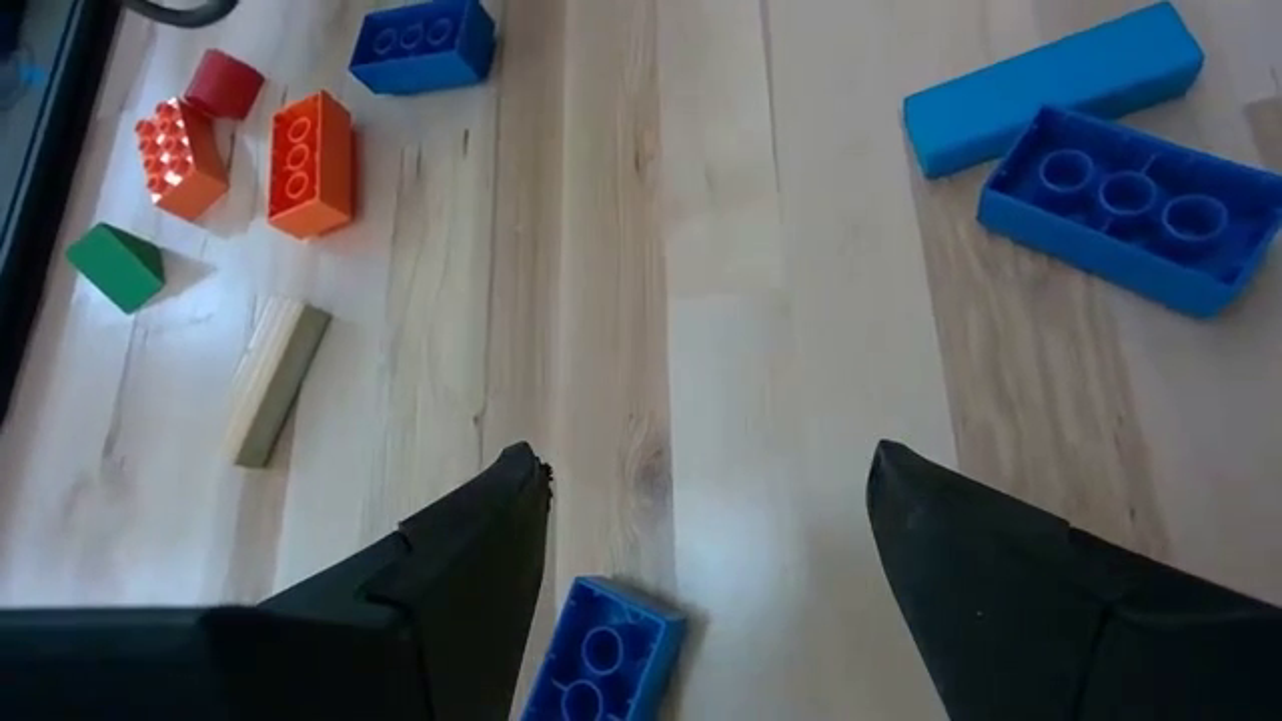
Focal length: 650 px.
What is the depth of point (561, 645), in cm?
19.1
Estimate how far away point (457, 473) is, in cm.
24.7
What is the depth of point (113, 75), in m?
0.437
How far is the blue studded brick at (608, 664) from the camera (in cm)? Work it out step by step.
Physical span ≈ 3.6 cm
Edges: (552, 643), (666, 687)
Span in the image = sqrt((666 - 552)^2 + (687 - 643)^2) = 122 px
Depth = focal length * physical span / span in the image = 650 * 3.6 / 122 = 19.2 cm
